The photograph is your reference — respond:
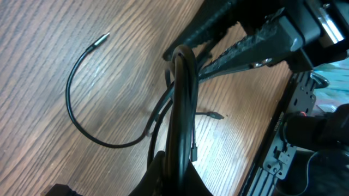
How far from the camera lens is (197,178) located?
0.065 meters

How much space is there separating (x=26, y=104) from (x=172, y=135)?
255 millimetres

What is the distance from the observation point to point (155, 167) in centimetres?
7.3

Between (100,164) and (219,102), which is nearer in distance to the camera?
(100,164)

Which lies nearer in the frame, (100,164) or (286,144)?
(100,164)

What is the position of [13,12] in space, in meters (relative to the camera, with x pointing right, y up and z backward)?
(-0.207, 0.110, -0.226)

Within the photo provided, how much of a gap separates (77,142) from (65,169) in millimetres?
39

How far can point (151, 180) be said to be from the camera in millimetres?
63

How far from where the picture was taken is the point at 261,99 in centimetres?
37.5

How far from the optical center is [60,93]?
245 mm

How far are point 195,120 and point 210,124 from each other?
3.2cm

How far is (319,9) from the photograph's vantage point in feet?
0.319

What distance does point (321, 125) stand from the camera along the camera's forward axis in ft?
0.977

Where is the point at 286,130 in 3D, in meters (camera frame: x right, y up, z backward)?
(0.222, -0.064, -0.350)

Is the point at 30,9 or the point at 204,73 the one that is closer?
the point at 204,73

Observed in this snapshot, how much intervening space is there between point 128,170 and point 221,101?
8.00 inches

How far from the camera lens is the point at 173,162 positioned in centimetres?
6.4
